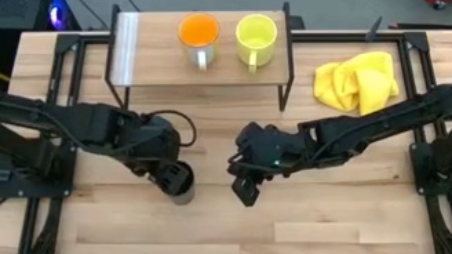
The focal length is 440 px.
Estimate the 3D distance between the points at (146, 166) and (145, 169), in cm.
0.9
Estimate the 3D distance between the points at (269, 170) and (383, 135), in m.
0.219
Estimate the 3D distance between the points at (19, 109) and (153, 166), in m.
0.264
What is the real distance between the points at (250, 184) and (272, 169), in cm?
5.1
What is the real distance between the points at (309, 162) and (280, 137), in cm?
6.7
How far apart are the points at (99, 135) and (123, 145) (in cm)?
4.5
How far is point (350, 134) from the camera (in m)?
0.723
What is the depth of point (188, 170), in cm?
82.4
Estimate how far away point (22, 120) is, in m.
0.673
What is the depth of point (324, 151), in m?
0.737
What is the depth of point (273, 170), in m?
0.816
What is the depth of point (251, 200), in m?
0.796
